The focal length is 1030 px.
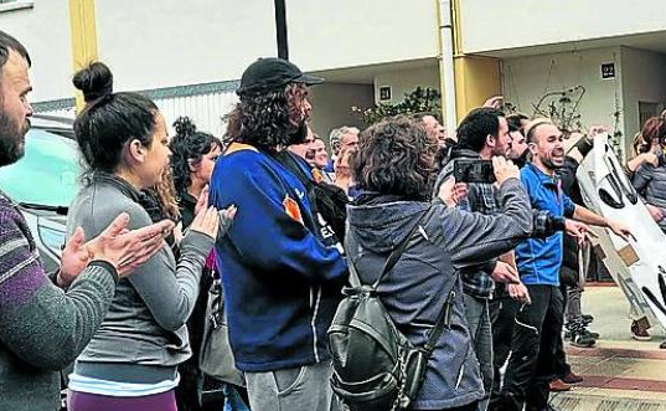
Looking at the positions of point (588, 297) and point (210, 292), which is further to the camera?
point (588, 297)

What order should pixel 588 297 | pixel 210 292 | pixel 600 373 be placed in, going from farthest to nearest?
1. pixel 588 297
2. pixel 600 373
3. pixel 210 292

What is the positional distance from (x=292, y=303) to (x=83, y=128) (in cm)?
103

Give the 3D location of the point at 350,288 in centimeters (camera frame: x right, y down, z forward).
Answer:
(6, 29, 357)

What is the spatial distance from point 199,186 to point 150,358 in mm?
2618

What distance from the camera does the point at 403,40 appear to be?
12595 mm

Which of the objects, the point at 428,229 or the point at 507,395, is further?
the point at 507,395

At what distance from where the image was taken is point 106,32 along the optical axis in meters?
15.4

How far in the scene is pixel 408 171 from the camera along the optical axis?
3.36 meters

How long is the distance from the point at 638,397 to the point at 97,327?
4.84 metres

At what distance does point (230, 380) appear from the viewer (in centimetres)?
480

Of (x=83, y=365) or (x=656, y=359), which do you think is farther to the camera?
(x=656, y=359)

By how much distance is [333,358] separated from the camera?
335 centimetres

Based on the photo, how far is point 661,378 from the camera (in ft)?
23.0

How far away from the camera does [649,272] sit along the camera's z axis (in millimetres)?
6778

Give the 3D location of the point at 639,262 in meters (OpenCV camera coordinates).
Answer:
(2.07, 0.39, 6.77)

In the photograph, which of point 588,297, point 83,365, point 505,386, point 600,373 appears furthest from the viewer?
point 588,297

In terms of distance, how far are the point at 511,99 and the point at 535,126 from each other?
5.89 meters

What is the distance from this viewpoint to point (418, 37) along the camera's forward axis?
12.5 metres

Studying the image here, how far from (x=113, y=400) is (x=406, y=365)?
866 mm

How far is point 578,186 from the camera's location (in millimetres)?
6969

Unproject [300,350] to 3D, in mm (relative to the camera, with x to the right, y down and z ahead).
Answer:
(-113, 540, 3905)

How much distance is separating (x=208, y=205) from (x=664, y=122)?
5.75 m
